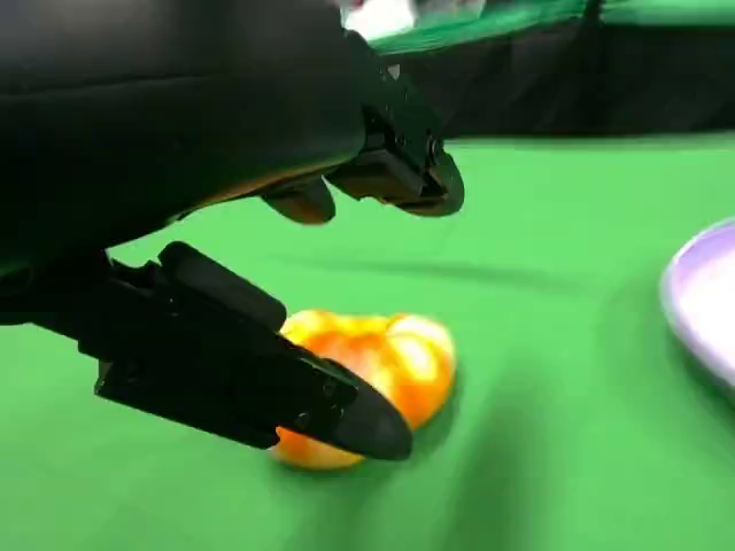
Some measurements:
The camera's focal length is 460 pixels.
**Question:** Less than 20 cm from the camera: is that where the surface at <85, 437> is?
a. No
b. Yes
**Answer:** a

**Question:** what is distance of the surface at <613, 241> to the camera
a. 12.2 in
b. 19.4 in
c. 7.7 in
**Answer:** a

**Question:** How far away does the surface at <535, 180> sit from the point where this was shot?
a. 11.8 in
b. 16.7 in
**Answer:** b

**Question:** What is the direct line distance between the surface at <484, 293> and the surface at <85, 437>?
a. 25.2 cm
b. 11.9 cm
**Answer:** a

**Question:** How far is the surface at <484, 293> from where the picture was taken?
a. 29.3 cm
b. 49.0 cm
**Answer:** a

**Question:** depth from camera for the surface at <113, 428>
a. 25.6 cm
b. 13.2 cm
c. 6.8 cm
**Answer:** a

